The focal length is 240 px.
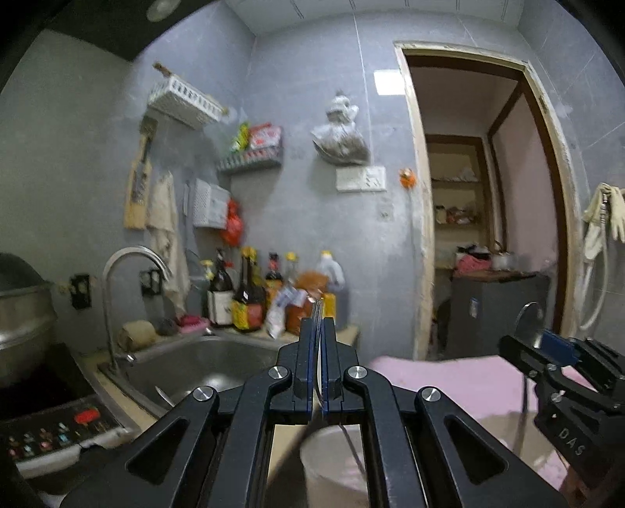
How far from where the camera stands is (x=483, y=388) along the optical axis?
0.308m

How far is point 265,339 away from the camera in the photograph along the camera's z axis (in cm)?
65.7

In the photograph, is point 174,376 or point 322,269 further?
point 322,269

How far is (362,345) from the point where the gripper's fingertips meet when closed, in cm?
73.2

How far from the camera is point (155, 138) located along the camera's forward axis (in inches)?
21.46

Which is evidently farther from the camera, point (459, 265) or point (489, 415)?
point (459, 265)

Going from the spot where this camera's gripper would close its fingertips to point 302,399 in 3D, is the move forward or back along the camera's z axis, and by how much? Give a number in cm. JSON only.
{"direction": "back", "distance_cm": 5.6}

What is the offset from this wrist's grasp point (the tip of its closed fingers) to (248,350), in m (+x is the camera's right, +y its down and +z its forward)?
(-0.181, 0.208, 0.490)

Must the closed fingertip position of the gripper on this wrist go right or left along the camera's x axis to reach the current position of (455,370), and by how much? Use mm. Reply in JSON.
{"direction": "right", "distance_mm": 291}

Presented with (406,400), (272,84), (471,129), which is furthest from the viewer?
(471,129)

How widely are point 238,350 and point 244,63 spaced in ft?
4.366

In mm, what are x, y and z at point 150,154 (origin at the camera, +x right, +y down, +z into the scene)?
(-490, -326, 541)

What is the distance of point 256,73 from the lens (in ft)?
3.009

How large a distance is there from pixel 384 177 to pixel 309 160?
28.8 cm

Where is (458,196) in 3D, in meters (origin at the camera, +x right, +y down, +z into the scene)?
(1.314, -0.612, 1.835)

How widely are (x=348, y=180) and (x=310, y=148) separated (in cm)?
20.4

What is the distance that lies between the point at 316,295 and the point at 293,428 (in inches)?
18.17

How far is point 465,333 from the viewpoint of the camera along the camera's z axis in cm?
113.5

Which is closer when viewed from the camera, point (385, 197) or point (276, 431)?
point (276, 431)

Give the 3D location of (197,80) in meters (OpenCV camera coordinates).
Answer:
(-0.454, -0.712, 0.643)

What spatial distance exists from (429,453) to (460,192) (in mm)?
2318

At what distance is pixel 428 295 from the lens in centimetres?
73.5

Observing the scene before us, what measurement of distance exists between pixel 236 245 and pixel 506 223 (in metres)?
1.950

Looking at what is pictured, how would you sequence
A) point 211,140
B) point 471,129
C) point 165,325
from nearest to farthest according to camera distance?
point 165,325 < point 211,140 < point 471,129

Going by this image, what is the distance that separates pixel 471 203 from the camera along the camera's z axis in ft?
5.887

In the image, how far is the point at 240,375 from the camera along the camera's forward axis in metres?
0.620

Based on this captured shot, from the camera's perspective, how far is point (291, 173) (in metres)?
0.866
